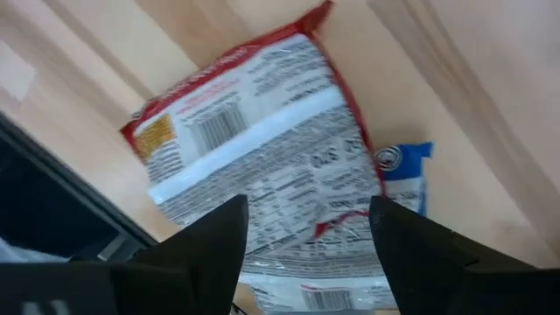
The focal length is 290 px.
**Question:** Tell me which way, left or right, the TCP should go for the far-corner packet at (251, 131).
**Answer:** The answer is left.

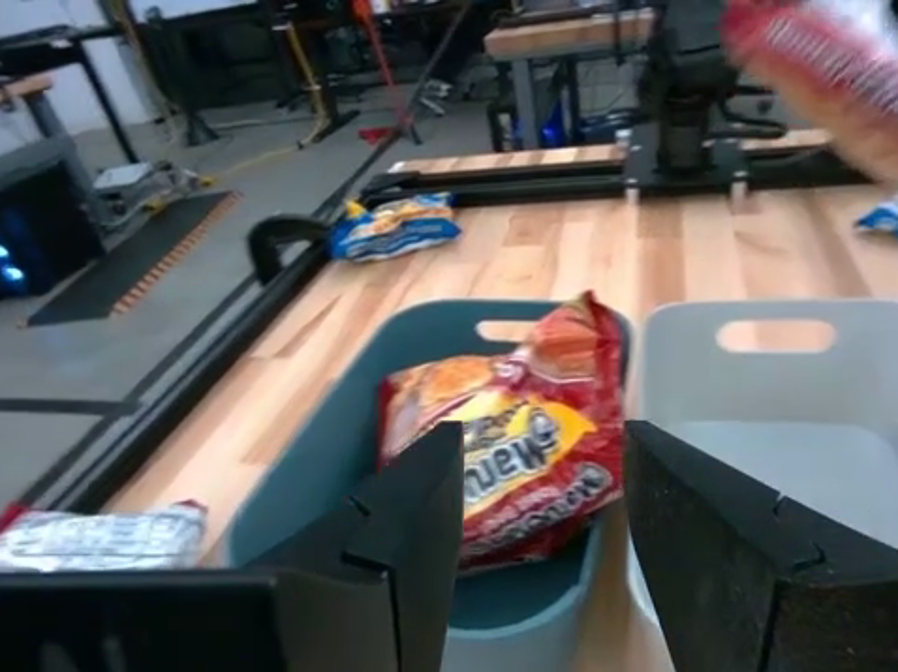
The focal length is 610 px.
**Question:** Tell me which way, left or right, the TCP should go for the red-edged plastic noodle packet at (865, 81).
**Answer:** The answer is right.

